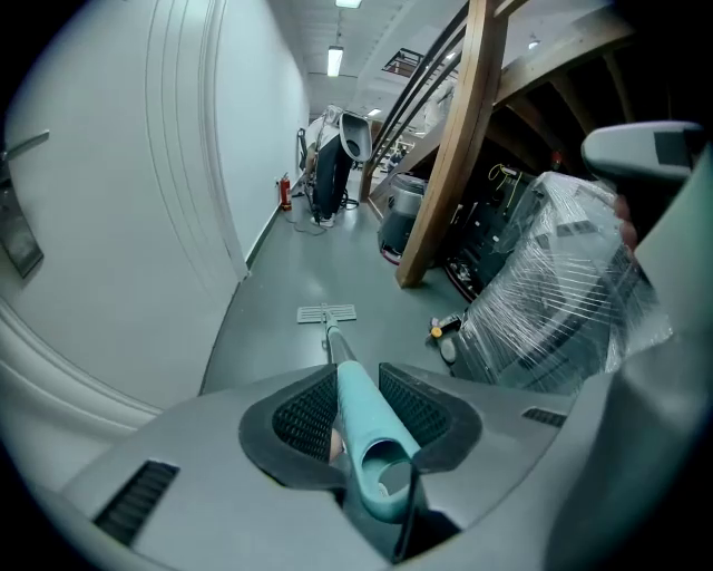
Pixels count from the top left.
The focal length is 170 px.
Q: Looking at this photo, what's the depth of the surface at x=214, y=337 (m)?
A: 0.888 meters.
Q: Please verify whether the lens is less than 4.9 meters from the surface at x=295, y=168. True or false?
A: True.
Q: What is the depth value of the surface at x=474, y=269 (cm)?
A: 147.4 centimeters.
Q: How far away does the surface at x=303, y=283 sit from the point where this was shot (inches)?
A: 55.9 inches.
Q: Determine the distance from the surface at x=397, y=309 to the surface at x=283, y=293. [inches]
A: 36.9 inches.
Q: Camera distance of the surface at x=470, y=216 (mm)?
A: 1442 millimeters.
